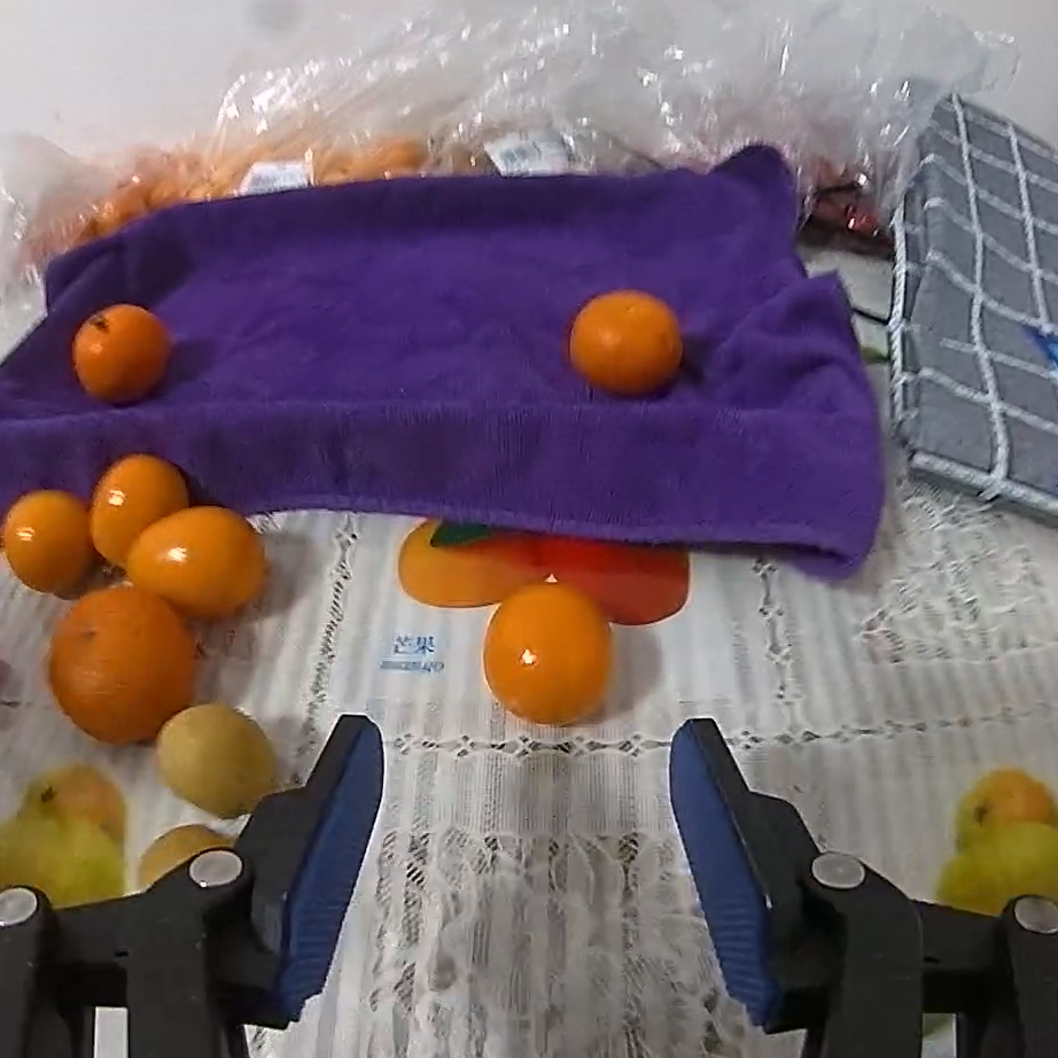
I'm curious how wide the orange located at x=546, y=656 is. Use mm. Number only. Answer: 30
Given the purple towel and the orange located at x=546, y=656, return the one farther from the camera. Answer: purple towel
